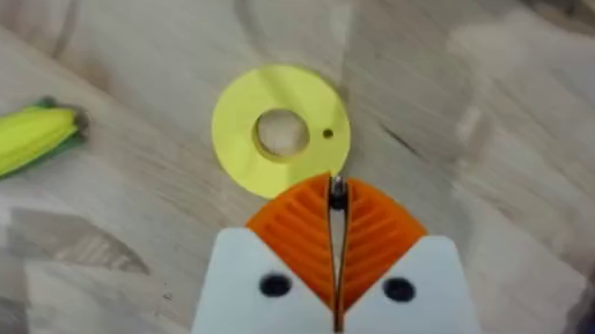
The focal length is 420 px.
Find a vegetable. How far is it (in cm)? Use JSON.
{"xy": [14, 141], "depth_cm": 26.9}
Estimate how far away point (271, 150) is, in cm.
29.8
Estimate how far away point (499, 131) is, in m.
0.295
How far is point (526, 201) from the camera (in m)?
0.312
